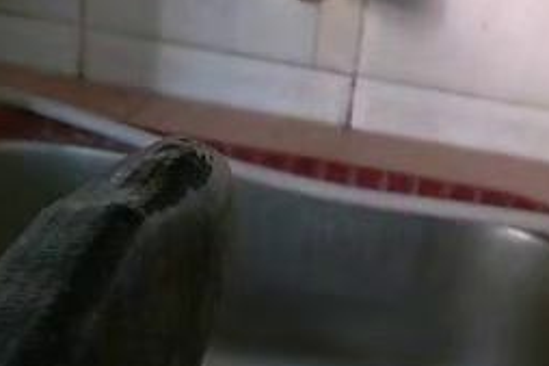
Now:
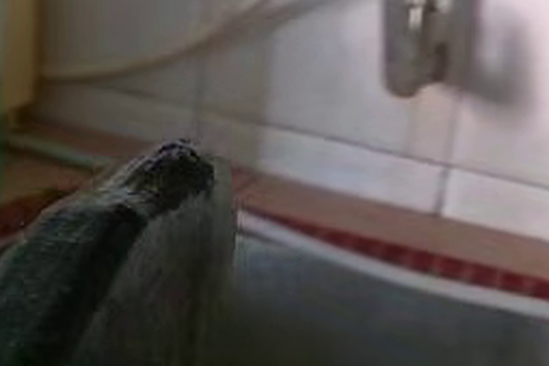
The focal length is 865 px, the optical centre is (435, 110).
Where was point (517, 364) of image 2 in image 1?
[439, 269]
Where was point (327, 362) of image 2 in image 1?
[243, 281]
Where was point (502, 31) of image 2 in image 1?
out of view
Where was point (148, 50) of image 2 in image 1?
out of view
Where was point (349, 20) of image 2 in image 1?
out of view
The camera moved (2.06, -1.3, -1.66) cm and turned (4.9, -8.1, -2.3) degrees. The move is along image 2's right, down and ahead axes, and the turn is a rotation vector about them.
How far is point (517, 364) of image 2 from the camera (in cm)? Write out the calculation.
In image 1: (439, 269)
Lens distortion: small
Corrected for the turn = (439, 269) rotated by (-4.9, 8.1, 2.3) degrees = (555, 352)
Shift in x = 555 - 517 = 38 px
Pixels from centre = 555 - 435 = 120 px
Depth = (focal length × move right - pixels from centre × move ahead) / shift = (865 × 2.06 - 120 × (-1.66)) / 38 = (1781.9 - (-199.2)) / 38 = 1981.1 / 38 = 52.1 cm
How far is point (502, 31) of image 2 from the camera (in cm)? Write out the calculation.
In image 1: out of view, so can't triangulate
Estimated depth ≈ 57.7 cm
